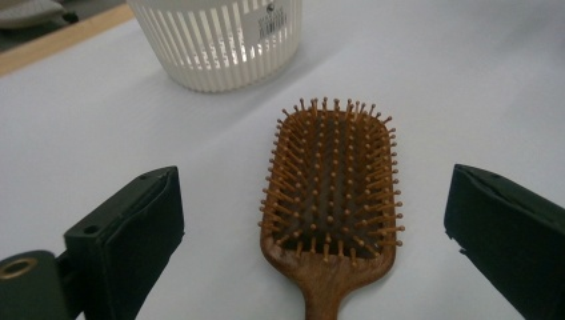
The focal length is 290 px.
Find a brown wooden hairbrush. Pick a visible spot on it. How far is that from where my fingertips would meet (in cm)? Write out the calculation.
Where the fingertips would meet: at (309, 176), depth ≈ 11.2 cm
Brown wooden hairbrush: at (331, 243), depth ≈ 16.3 cm
Forward = object depth − fingertip depth = 16.3 − 11.2 = 5.1 cm
Right of the fingertips ≈ 1.7 cm
Down from the fingertips ≈ 4.1 cm
Distance = √(forward² + right² + down²) = √(5.1² + 1.7² + 4.1²) = 6.8 cm
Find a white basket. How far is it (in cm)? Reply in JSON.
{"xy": [223, 42], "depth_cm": 22.5}
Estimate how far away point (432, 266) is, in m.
0.173
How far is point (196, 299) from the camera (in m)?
0.170
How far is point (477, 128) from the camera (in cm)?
23.1
